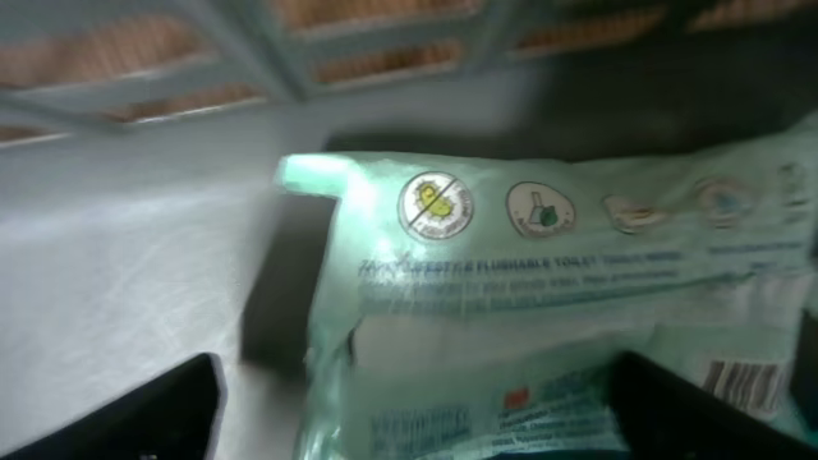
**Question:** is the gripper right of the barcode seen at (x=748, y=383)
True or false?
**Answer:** False

